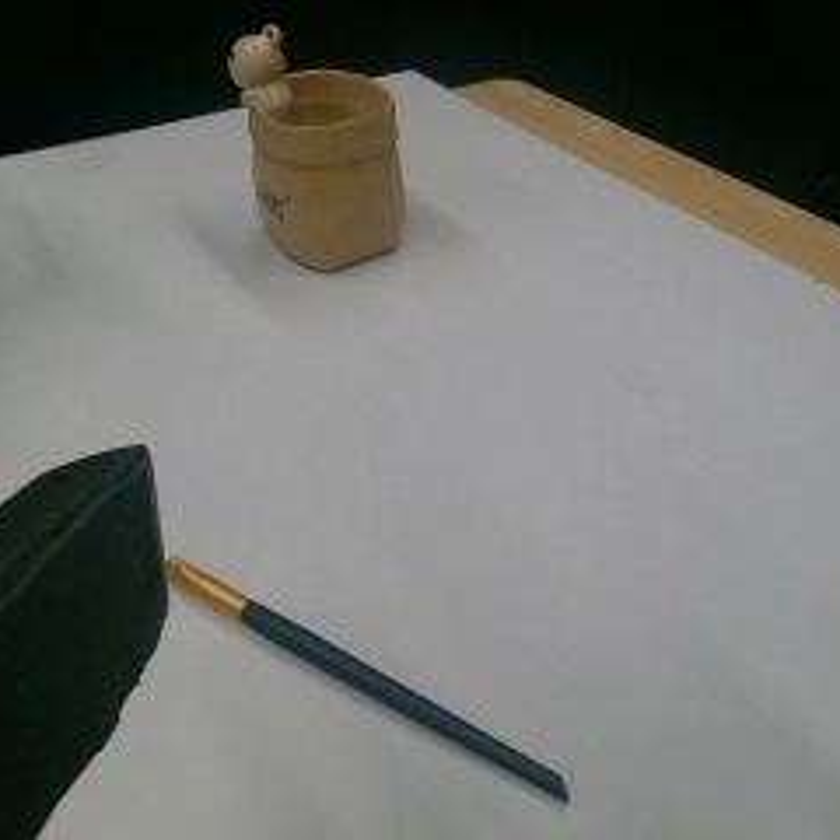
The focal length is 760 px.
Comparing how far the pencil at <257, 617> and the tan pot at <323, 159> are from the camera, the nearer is the pencil.
